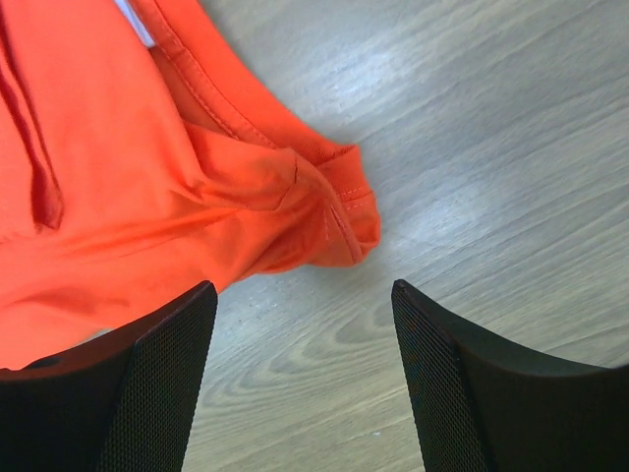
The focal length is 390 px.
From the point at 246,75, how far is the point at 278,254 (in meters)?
0.085

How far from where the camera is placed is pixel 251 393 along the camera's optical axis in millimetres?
221

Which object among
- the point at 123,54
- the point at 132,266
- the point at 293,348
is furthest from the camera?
the point at 293,348

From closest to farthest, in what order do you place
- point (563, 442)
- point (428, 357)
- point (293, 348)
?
1. point (563, 442)
2. point (428, 357)
3. point (293, 348)

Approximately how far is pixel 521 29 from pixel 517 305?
0.135 m

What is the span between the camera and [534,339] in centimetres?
21.1

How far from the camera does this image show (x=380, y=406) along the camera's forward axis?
22.3cm

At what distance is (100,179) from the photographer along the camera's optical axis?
0.178 m

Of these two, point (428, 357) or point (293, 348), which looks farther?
point (293, 348)

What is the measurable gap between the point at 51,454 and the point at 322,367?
0.165 metres

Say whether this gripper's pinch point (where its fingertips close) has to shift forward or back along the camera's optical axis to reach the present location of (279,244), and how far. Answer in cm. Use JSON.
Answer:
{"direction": "forward", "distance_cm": 4.2}

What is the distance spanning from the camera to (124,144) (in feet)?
0.569

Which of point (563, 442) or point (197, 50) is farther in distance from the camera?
point (197, 50)

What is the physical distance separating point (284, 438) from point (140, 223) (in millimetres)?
150

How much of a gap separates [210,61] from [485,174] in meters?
0.140

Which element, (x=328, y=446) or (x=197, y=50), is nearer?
(x=197, y=50)

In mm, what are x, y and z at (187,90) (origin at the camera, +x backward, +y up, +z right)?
(-178, 68, -60)

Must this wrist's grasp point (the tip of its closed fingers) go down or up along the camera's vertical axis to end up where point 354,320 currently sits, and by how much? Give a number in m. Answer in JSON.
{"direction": "down", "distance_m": 0.025}

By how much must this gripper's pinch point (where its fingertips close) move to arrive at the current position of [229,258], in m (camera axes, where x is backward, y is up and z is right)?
(-0.036, 0.010, -0.036)

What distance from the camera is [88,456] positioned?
70mm

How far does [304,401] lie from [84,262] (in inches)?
5.51

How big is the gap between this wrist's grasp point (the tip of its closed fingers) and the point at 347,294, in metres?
0.061

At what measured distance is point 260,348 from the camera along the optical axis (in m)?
0.214

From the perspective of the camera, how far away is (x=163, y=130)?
16.8cm

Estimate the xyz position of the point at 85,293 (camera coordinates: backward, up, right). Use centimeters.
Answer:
(-19.4, -2.8, -11.8)

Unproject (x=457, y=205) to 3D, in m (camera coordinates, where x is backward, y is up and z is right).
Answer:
(-0.192, 0.016, 0.070)

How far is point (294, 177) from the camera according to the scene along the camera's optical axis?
6.71 inches
